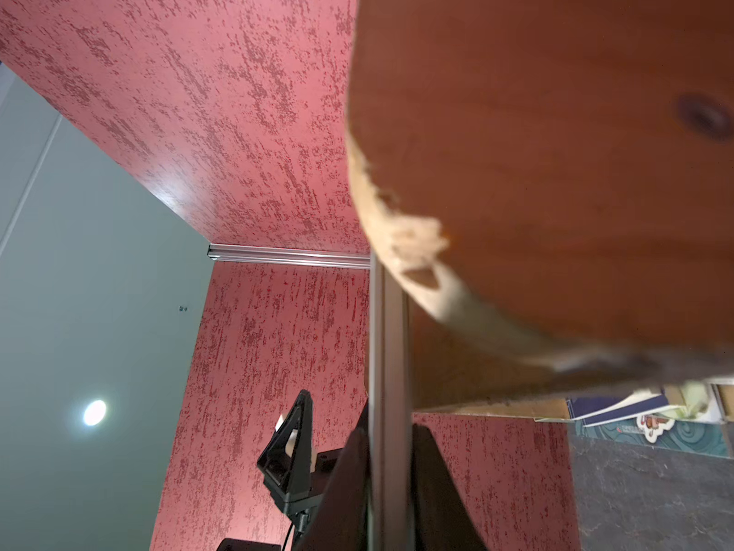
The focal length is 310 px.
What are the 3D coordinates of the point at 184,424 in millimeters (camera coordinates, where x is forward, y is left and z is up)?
(825, 462, -354)

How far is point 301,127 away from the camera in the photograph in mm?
426

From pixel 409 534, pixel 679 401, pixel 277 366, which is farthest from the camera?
pixel 277 366

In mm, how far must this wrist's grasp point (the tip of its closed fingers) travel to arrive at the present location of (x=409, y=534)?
34

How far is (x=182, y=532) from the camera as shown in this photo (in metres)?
0.763

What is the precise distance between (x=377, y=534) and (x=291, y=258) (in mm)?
867

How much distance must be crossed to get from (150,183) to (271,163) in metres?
0.271

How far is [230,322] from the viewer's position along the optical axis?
88.4 cm

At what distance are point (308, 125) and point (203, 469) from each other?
803 mm

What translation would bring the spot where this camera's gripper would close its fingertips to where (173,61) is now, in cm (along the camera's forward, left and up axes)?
(25.9, 22.1, 27.1)

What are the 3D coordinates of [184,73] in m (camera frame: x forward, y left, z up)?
(0.368, 0.209, 0.217)

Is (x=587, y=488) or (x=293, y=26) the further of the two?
(x=587, y=488)

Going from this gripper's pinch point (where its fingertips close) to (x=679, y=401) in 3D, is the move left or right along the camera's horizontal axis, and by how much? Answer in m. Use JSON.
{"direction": "right", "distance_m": 0.213}

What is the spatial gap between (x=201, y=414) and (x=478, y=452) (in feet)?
2.323

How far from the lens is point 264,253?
89.9 cm

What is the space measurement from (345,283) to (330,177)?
40.3 centimetres

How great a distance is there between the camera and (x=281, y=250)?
894 mm

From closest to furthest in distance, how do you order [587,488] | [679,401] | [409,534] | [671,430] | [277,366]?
[409,534] → [679,401] → [671,430] → [587,488] → [277,366]

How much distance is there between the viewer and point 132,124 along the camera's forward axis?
46.0 cm

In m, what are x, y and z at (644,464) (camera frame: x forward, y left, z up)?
(0.493, -0.469, -0.298)

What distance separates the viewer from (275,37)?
0.315m

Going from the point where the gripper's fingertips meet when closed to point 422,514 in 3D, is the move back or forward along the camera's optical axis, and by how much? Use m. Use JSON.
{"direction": "back", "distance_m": 0.039}

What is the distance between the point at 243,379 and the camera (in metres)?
0.841

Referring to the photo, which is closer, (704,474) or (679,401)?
(679,401)

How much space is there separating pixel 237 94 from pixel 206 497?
33.00 inches

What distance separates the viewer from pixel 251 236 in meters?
0.840
